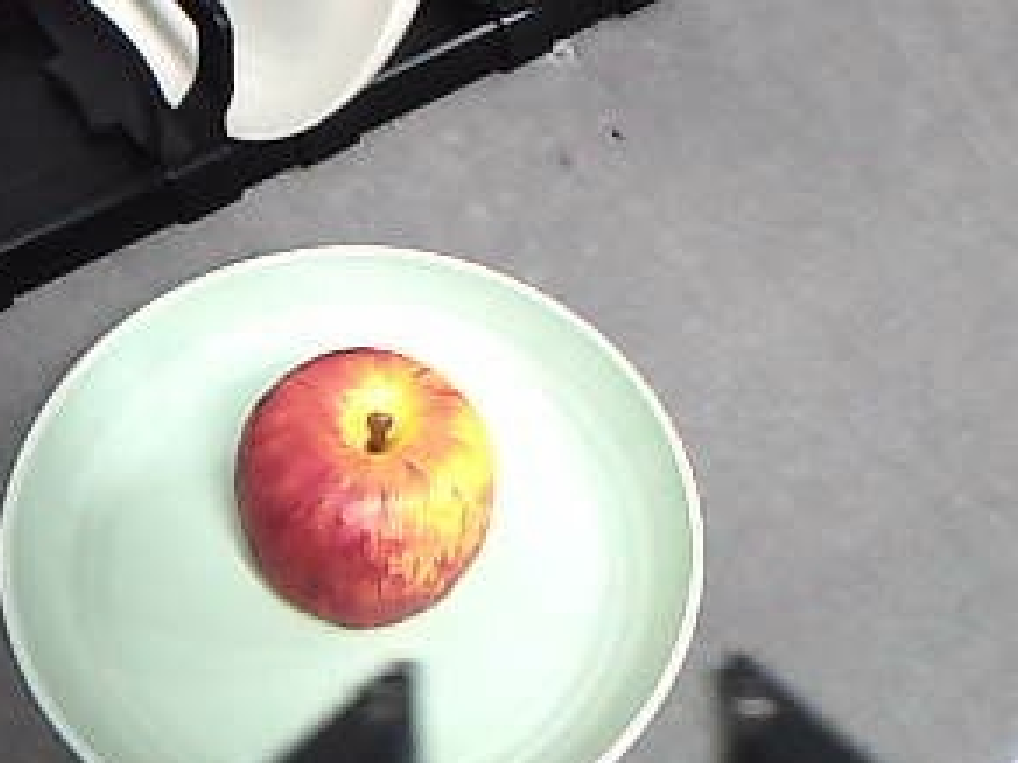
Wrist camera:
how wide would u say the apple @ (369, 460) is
6.9 centimetres
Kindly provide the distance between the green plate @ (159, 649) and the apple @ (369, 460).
8.8 centimetres
